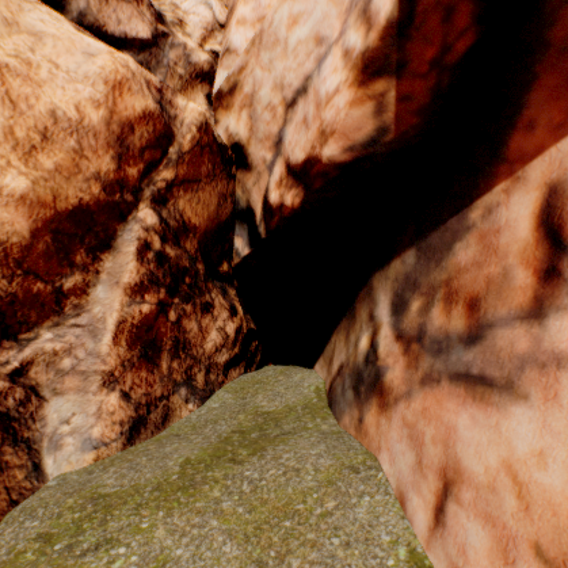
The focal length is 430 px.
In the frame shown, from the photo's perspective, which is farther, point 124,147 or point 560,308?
point 124,147

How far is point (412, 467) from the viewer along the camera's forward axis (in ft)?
13.9

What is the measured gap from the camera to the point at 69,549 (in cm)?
407

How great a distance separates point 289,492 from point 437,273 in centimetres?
288

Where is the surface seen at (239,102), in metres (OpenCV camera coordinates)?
(-0.73, -2.77, 7.18)

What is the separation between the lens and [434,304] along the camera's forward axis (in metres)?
4.61

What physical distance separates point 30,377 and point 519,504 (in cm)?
588

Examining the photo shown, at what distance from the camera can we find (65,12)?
6.37 metres

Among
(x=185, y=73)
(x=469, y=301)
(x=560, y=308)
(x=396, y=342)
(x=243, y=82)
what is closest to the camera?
(x=560, y=308)

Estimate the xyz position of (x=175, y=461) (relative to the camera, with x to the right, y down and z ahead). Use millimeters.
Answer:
(-1484, 2430, 5555)

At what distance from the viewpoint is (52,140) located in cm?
517

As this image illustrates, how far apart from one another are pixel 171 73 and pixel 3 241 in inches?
160

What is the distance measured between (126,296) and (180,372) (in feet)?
5.98

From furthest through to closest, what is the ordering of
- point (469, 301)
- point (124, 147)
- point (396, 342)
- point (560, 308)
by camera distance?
point (124, 147) > point (396, 342) > point (469, 301) > point (560, 308)

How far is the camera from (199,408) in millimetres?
7794

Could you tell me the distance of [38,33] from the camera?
526cm

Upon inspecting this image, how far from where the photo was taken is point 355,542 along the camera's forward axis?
12.8 feet

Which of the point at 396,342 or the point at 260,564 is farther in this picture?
the point at 396,342

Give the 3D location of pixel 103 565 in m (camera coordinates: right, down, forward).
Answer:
(-1.76, 2.74, 3.79)

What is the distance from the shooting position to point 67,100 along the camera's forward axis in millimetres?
5249

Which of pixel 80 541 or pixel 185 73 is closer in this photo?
pixel 80 541

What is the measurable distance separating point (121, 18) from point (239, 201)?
3.11 m

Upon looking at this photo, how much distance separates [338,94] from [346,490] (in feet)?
14.0
